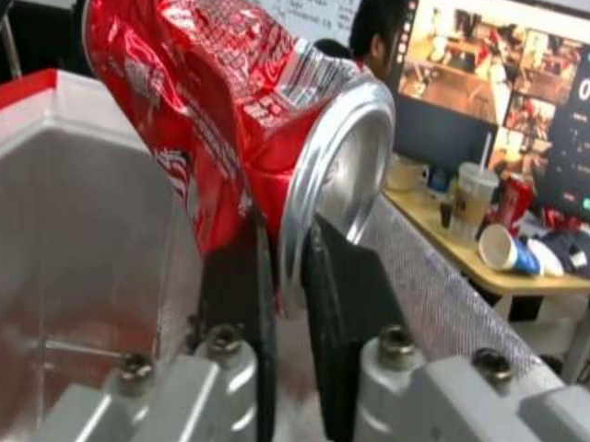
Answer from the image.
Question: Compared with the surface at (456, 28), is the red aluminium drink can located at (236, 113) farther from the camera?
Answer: nope

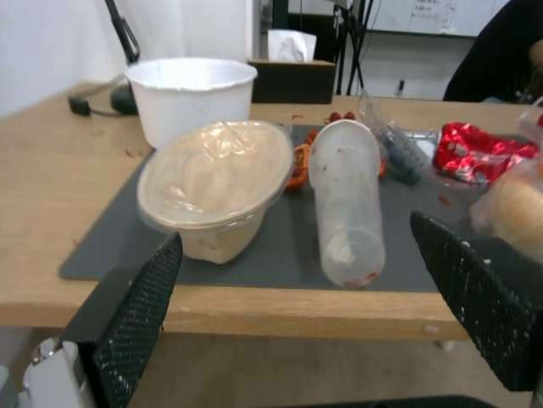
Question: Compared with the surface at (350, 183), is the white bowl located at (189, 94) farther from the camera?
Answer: yep

